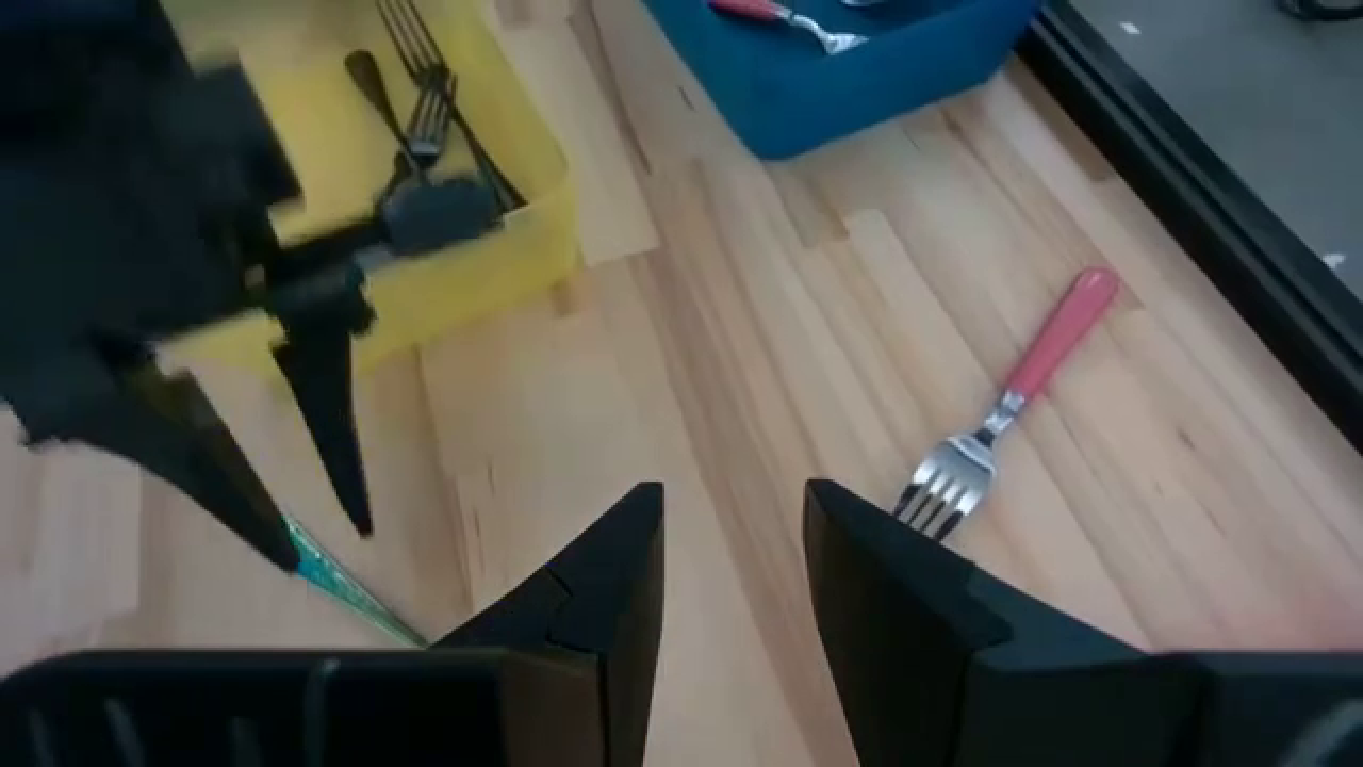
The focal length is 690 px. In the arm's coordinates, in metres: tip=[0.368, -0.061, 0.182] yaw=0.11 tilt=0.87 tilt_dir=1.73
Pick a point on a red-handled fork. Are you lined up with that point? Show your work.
Red-handled fork: at (1002, 427)
Going straight down, the gripper lands at: (732, 667)
Offset right in the picture ≈ 0.121 m
Offset up in the picture ≈ 0.095 m
Picture right, in the arm's axes = (cos(yaw), sin(yaw)) = (cos(0.11), sin(0.11)) = (0.994, 0.110)
Picture up, in the arm's axes = (-sin(yaw), cos(yaw)) = (-0.110, 0.994)
Move = offset right × picture right + offset up × picture up = 0.121 × (0.994, 0.110) + 0.095 × (-0.110, 0.994) = (0.110, 0.108) m
Goal = tip + move = (0.368, -0.061) + (0.110, 0.108) = (0.478, 0.047) m
Length of the move = √(0.110² + 0.108²) = 0.154 m
Lined up (within 0.02 m)? 0.154 ≥ 0.02, so no
